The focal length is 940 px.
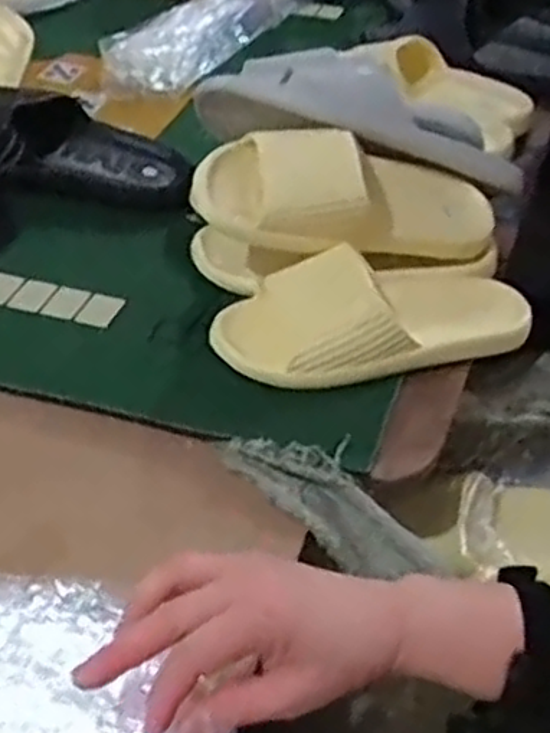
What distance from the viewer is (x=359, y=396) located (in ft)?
2.31

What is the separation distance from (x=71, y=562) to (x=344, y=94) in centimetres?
43.9

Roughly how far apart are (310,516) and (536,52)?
2.493ft

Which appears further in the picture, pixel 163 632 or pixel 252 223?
pixel 252 223

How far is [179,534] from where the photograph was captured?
0.61 metres

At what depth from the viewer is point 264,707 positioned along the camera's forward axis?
1.479 ft

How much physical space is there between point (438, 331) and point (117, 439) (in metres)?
0.26

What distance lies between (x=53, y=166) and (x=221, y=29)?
0.40 meters

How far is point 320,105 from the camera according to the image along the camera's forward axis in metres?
0.80

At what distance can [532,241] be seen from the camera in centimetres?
117.4

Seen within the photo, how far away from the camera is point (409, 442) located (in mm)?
666

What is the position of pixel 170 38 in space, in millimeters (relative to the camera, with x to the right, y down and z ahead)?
(-125, -392, 1126)

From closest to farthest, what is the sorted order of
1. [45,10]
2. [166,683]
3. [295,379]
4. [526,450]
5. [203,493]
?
[166,683], [203,493], [295,379], [526,450], [45,10]

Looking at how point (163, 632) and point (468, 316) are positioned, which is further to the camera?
point (468, 316)

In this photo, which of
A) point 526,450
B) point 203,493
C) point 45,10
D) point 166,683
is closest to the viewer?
point 166,683

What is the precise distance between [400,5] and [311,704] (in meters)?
1.08

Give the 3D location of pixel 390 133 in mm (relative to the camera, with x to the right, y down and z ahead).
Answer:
(98, -196, 792)

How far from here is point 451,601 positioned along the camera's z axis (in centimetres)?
50.1

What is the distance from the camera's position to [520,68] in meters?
1.15

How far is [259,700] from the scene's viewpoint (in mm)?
451

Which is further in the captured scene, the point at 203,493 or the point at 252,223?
the point at 252,223

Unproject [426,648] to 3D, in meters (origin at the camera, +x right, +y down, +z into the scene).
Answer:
(0.078, 0.145, 0.475)

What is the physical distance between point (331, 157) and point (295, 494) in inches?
10.49
